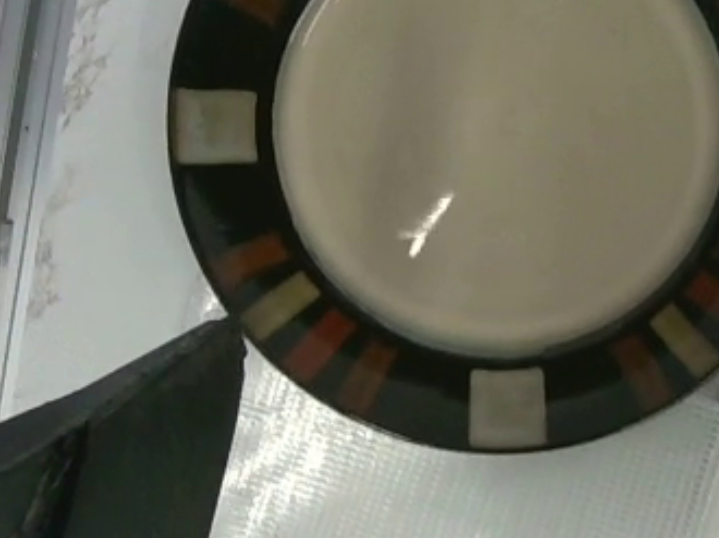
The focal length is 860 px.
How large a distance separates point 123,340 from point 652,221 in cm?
19.6

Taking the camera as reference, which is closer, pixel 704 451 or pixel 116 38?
pixel 704 451

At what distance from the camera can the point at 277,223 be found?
30.3cm

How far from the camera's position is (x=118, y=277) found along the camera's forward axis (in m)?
0.329

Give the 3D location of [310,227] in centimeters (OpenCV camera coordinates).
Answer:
(-1.6, -1.5, 30.4)

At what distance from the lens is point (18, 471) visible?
0.089m

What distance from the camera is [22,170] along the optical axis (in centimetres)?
34.7

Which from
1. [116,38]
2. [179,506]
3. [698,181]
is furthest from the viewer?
[116,38]

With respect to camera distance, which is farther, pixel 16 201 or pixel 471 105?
pixel 16 201

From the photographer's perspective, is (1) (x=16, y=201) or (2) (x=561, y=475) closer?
(2) (x=561, y=475)

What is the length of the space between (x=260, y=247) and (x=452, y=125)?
0.079 m

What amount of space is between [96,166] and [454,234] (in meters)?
0.134

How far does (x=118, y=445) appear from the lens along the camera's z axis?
0.351 feet

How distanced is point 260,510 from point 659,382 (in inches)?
5.90

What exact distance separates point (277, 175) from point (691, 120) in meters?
0.147

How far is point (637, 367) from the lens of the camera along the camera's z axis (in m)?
0.283

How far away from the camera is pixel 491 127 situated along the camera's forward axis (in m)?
0.299

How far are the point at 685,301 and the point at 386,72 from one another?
13.1cm

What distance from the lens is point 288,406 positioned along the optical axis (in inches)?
12.55

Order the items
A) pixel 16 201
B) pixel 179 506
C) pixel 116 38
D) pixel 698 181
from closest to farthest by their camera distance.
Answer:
1. pixel 179 506
2. pixel 698 181
3. pixel 116 38
4. pixel 16 201

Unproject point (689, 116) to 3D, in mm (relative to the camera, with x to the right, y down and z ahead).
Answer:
(117, -54, 287)

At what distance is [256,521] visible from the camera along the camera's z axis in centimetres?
32.1

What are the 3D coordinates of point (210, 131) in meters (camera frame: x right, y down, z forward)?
(-0.050, -0.047, 0.299)
